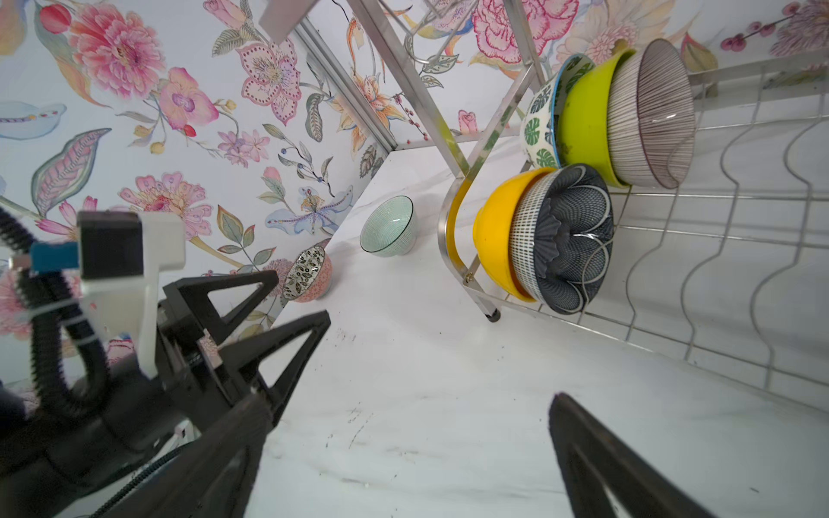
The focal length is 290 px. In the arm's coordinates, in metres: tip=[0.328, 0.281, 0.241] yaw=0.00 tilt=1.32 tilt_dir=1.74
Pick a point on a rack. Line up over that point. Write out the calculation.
Rack: pixel (666, 223)
Where the gripper would land: (564, 497)
Offset right in the image ≈ 0.174 m
Offset up in the image ≈ 0.188 m
Image right, in the arm's axes = (cos(yaw), sin(yaw)) = (cos(0.00), sin(0.00)) = (1.000, 0.000)
Image up, in the arm's axes = (-sin(yaw), cos(yaw)) = (0.000, 1.000)
Move = offset right × image right + offset up × image up = 0.174 × (1.000, 0.000) + 0.188 × (0.000, 1.000) = (0.174, 0.188) m
New position = tip + move = (0.328, 0.281) + (0.174, 0.188) = (0.502, 0.469) m
Distance to move = √(0.174² + 0.188²) = 0.256 m
Lined up before moving (within 0.02 m)? 0.256 ≥ 0.02, so no
